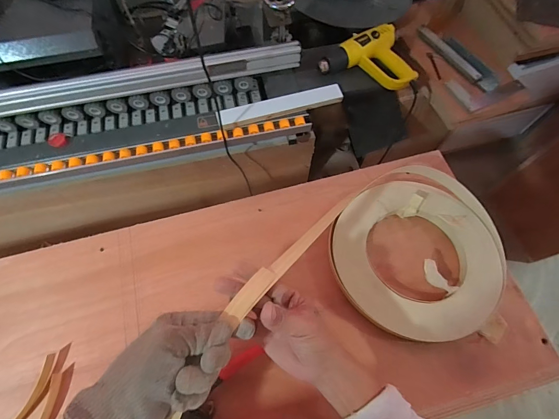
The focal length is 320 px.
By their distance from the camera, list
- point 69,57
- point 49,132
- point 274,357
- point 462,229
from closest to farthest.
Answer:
1. point 274,357
2. point 462,229
3. point 69,57
4. point 49,132

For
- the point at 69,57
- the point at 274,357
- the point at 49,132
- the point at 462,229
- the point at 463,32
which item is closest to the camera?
the point at 274,357

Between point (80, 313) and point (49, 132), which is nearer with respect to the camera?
point (80, 313)

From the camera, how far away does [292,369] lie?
1.203ft

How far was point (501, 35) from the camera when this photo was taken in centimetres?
112.5

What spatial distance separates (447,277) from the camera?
528 mm

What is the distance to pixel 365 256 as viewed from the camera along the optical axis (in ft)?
1.687

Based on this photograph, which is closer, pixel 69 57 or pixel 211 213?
pixel 211 213

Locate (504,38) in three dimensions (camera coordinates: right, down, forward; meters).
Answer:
(0.788, -0.600, 1.116)

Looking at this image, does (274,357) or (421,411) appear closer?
(274,357)

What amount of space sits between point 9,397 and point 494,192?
183.5cm

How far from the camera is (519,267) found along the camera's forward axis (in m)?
1.567

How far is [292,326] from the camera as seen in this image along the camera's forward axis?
0.333 m

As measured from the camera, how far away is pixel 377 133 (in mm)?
1240

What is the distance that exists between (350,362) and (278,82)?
2.734ft

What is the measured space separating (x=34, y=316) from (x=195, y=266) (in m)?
0.262

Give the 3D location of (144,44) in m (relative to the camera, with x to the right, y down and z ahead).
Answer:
(-0.411, -0.502, 0.947)

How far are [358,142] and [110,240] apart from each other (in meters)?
1.023

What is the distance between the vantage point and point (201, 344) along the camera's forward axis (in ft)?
0.985

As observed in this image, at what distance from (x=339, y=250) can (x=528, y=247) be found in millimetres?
1447

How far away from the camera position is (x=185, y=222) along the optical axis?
0.557 metres

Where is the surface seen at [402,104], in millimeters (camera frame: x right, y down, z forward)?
(442, -380, 1141)

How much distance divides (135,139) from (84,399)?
0.764m
